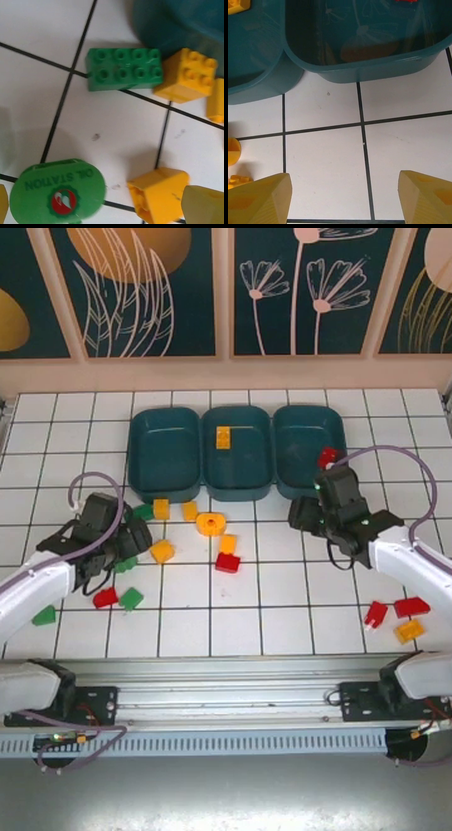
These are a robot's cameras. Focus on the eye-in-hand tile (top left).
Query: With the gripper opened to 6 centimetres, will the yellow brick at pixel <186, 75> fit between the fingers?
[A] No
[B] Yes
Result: [B]
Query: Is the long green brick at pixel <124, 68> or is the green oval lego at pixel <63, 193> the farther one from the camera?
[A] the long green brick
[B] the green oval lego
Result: [A]
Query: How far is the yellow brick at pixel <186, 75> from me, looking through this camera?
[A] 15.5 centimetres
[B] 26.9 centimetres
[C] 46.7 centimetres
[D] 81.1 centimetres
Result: [A]
